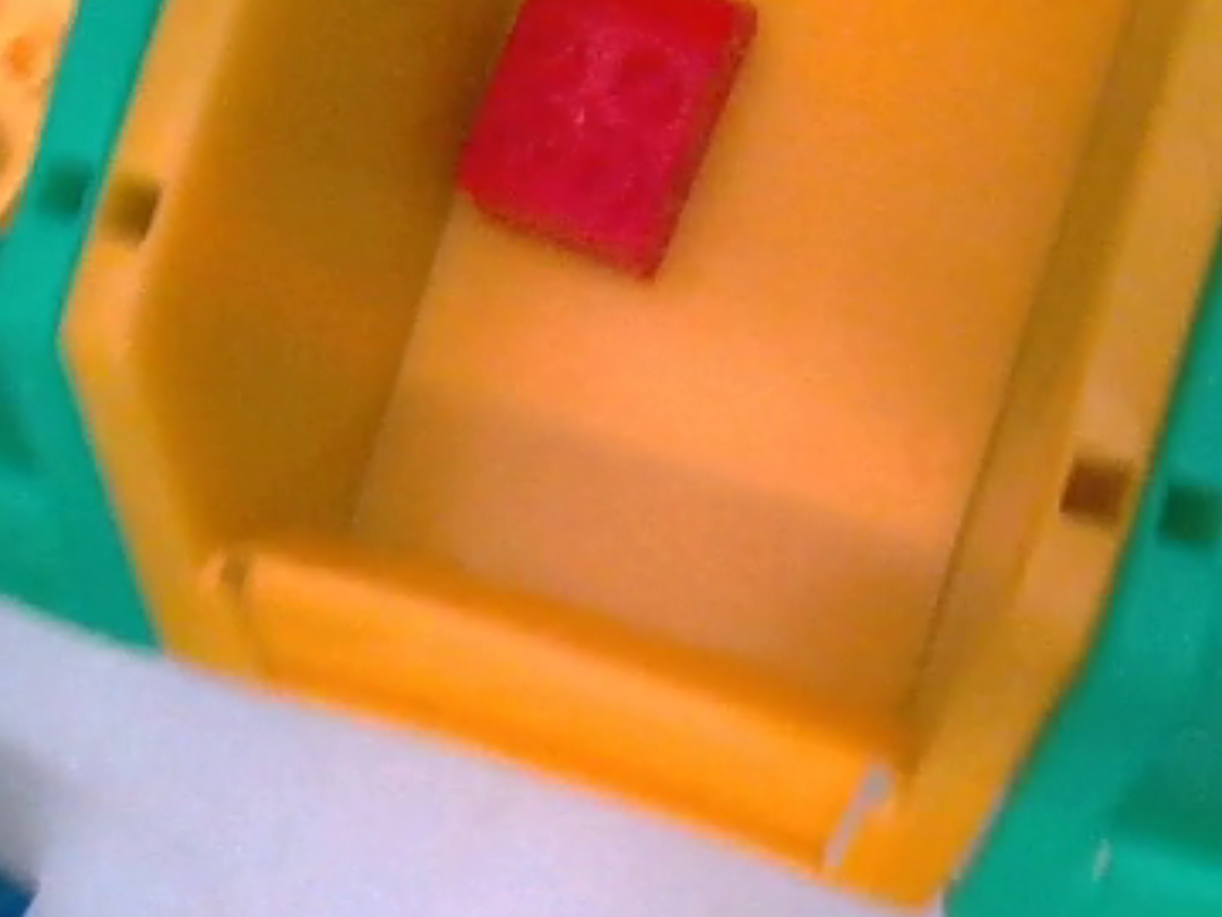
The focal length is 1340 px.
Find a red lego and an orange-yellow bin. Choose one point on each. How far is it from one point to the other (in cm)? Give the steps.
Red lego: pixel (622, 56), depth ≈ 20.3 cm
Orange-yellow bin: pixel (741, 538), depth ≈ 21.9 cm
Gap in the image plane ≈ 7.5 cm
Depth gap = 21.9 - 20.3 = 1.6 cm
Total distance = √(gap in the image plane² + depth gap²) = √(7.5² + 1.6²) = 7.7 cm
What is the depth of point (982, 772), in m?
0.160
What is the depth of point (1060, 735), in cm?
14.9
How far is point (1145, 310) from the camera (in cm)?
13.9
